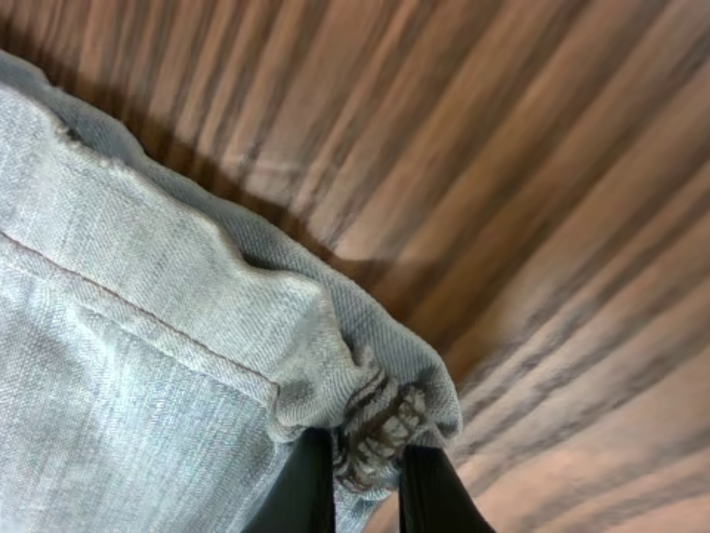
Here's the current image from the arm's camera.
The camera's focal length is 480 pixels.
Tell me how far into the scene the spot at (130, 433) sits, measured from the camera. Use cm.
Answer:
About 11 centimeters from the camera.
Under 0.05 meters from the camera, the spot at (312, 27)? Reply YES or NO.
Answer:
NO
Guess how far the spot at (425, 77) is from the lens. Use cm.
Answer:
That's 6 centimeters.
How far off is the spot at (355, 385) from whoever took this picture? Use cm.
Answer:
Around 9 centimeters.
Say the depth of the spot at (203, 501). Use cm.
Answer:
The camera is 12 centimeters from the spot at (203, 501).
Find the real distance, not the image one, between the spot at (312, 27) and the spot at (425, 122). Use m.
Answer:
I get 0.02 meters.
